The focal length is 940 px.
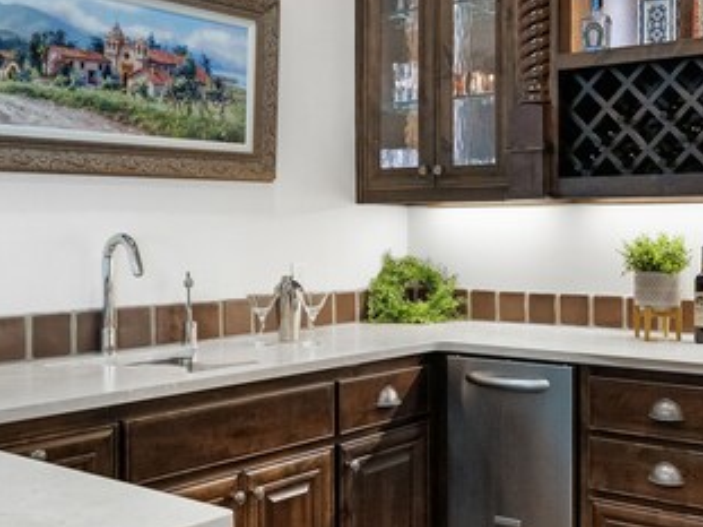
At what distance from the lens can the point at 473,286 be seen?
3.77 m

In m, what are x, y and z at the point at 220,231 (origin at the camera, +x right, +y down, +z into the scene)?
(-0.43, -0.11, 3.25)

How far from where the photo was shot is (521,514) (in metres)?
2.85

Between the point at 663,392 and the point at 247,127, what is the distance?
1.63m

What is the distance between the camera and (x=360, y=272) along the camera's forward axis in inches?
149

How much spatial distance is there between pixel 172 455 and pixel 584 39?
1.88 meters

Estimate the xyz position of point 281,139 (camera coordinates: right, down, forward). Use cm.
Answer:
(-25, -45, 345)

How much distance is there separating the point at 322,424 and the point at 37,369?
0.77 meters

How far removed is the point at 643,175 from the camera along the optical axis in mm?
2930

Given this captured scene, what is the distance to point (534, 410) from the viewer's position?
9.20 ft

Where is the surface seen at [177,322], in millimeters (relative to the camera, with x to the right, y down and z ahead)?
(-548, 186, 3101)

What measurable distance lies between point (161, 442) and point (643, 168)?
170cm

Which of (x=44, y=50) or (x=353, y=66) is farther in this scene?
(x=353, y=66)

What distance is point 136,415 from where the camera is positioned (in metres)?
2.28

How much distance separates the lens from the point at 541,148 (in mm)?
3088

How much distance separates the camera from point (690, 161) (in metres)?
2.85

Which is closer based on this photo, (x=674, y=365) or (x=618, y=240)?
(x=674, y=365)

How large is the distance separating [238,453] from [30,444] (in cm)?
57

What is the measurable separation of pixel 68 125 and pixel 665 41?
6.00 ft

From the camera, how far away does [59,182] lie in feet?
9.26

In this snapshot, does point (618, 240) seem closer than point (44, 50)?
No
